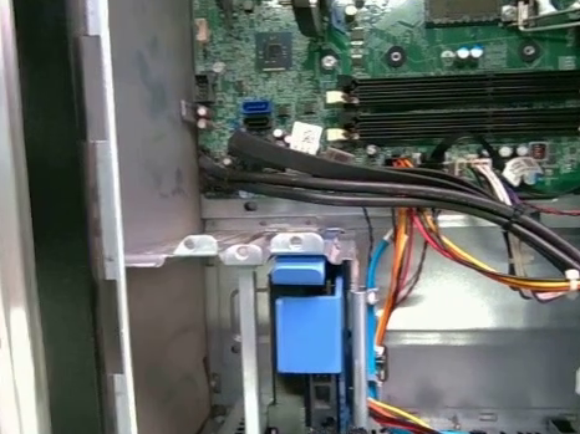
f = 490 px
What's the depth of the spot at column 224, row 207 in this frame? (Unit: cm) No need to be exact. Approx. 32 centimeters.
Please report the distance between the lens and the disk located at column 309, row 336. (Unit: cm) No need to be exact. Approx. 16 centimeters.
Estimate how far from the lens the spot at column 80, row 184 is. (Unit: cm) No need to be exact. Approx. 15 centimeters.
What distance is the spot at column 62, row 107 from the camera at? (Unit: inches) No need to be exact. Approx. 6 inches.
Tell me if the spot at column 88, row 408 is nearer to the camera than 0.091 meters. No.
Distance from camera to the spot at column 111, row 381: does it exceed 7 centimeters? Yes.
